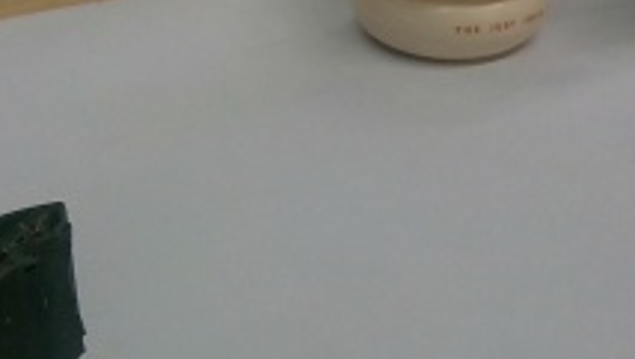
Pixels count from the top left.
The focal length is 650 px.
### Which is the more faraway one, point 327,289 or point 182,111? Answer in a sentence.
Of point 327,289 and point 182,111, the one with the larger depth is point 182,111.

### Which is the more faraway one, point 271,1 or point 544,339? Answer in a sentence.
Of point 271,1 and point 544,339, the one with the larger depth is point 271,1.

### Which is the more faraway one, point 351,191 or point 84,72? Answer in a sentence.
Of point 351,191 and point 84,72, the one with the larger depth is point 84,72.

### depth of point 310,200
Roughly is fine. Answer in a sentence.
Seen from the camera, point 310,200 lies at a depth of 25 cm.

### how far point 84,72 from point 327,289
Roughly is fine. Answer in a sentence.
As the crow flies, point 84,72 to point 327,289 is 20 cm.

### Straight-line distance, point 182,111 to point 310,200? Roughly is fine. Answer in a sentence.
The distance of point 182,111 from point 310,200 is about 9 cm.

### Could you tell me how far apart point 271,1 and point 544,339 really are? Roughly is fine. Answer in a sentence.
The segment joining point 271,1 and point 544,339 has a length of 28 cm.

